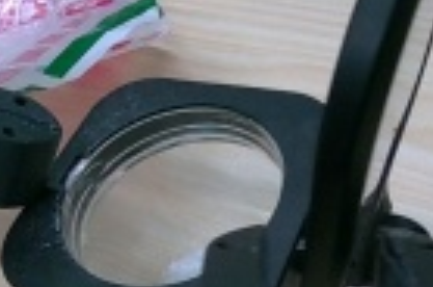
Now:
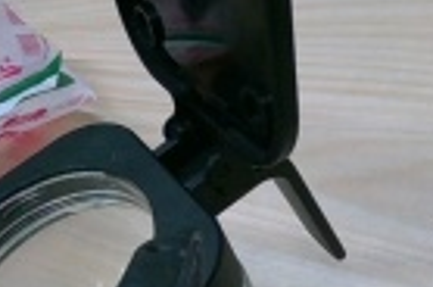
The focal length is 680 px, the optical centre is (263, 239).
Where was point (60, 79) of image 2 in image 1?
[159, 12]
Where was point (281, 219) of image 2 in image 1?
hidden
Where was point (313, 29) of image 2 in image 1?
out of view
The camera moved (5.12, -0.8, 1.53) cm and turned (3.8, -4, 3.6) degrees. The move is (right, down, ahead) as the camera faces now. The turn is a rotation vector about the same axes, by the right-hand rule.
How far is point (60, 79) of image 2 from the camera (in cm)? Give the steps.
Same point in image 1: (159, 12)
Lens distortion: small
With the camera's turn undone = (159, 12) rotated by (-3.8, 4, -3.6) degrees = (196, 68)
Parallax in x = 196 - 60 = 136 px
Pixels from centre = 196 - 263 = -67 px
Depth = (focal length * move right - pixels from centre * move ahead) / parallax = (680 * 5.12 - (-67) * 1.53) / 136 = (3481.6 - (-102.51)) / 136 = 3584.11 / 136 = 26.4 cm
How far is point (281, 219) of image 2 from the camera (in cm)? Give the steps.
Same point in image 1: hidden, so can't triangulate
Estimated depth ≈ 24.7 cm
